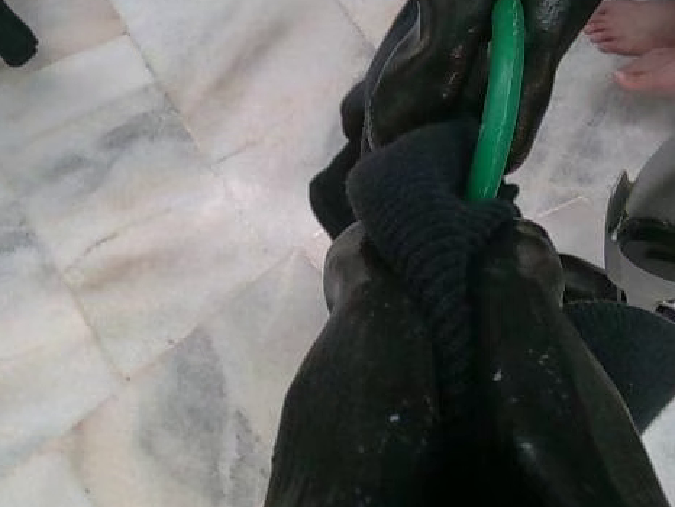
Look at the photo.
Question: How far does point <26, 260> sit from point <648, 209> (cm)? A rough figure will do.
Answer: Approximately 83 centimeters.

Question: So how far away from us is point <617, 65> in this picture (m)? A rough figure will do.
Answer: Approximately 0.82 meters.

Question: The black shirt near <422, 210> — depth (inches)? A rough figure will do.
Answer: Approximately 3 inches.

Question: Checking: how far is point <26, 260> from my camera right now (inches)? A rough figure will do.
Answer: Approximately 35 inches.

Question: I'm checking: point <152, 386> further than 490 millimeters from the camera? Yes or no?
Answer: Yes.

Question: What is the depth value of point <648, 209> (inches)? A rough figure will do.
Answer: Approximately 15 inches.

